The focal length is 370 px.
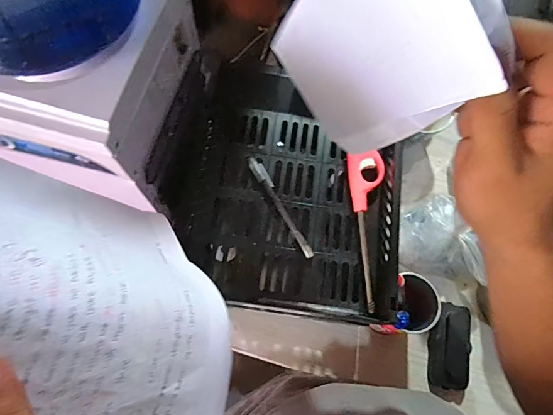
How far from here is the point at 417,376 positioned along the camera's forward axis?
0.498 meters

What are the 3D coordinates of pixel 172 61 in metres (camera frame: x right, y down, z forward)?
(-0.171, -0.240, 0.619)

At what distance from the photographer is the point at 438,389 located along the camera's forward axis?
19.37 inches

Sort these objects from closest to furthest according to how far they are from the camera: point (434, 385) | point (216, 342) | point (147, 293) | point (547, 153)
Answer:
point (547, 153) < point (147, 293) < point (216, 342) < point (434, 385)

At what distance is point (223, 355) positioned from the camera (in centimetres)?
28.8

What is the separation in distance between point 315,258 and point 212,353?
0.652 feet

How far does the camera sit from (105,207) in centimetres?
30.5

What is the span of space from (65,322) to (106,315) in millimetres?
24

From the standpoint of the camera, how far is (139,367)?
0.744 feet

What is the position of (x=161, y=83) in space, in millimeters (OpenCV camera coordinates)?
(-183, -197, 597)

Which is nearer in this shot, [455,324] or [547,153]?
[547,153]

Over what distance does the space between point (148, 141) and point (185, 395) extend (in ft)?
1.446

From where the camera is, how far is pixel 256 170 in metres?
0.465

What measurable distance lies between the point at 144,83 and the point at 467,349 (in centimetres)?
57.8

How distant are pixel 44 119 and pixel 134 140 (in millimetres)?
115

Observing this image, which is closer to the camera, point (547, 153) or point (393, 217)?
point (547, 153)

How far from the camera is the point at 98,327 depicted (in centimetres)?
20.6

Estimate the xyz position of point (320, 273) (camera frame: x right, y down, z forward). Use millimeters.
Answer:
(52, 78, 440)

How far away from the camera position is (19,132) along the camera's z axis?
1.684 feet

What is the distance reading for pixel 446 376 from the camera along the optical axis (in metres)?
0.493

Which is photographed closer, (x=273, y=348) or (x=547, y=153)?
(x=547, y=153)

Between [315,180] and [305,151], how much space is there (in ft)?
0.138

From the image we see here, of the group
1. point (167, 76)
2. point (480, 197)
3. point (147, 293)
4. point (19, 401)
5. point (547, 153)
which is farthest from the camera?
point (167, 76)
